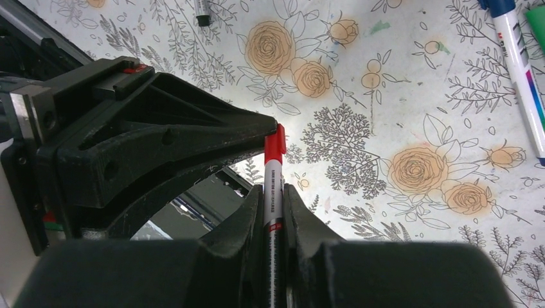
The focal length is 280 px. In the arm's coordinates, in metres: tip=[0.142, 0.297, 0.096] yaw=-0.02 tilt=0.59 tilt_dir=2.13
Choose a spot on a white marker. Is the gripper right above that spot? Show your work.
White marker: pixel (511, 25)
Spot straight below the gripper: (313, 139)
Error right in the image ≈ 0.111 m
Error up in the image ≈ 0.082 m
Image right, in the arm's axes = (cos(yaw), sin(yaw)) = (cos(-0.02), sin(-0.02)) = (1.000, -0.020)
Image up, in the arm's axes = (-sin(yaw), cos(yaw)) = (0.020, 1.000)
Move = error right · image right + error up · image up = 0.111 · (1.000, -0.020) + 0.082 · (0.020, 1.000) = (0.113, 0.080) m
Goal = tip + move = (0.142, 0.297) + (0.113, 0.080) = (0.255, 0.377) m
Distance to move = √(0.113² + 0.080²) = 0.138 m
Lined up (within 0.02 m)? 0.138 ≥ 0.02, so no
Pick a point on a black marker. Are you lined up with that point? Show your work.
Black marker: pixel (199, 15)
Spot straight below the gripper: (313, 139)
Error right in the image ≈ -0.091 m
Error up in the image ≈ 0.094 m
Image right, in the arm's axes = (cos(yaw), sin(yaw)) = (cos(-0.02), sin(-0.02)) = (1.000, -0.020)
Image up, in the arm's axes = (-sin(yaw), cos(yaw)) = (0.020, 1.000)
Move = error right · image right + error up · image up = -0.091 · (1.000, -0.020) + 0.094 · (0.020, 1.000) = (-0.089, 0.096) m
Goal = tip + move = (0.142, 0.297) + (-0.089, 0.096) = (0.053, 0.393) m
Distance to move = √((-0.089)² + 0.096²) = 0.131 m
Lined up (within 0.02 m)? 0.131 ≥ 0.02, so no
